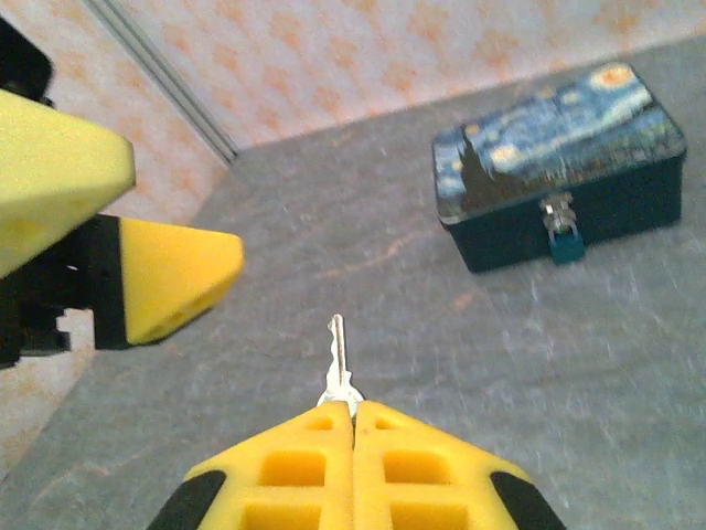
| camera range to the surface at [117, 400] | 0.54 m |
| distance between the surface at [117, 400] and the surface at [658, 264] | 0.59 m |
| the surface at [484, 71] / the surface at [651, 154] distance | 0.35 m |
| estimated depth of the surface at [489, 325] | 0.35 m |
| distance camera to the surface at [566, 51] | 0.52 m |
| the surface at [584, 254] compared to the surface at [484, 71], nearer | The surface at [584, 254] |
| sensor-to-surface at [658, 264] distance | 0.32 m |
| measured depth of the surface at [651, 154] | 0.29 m |
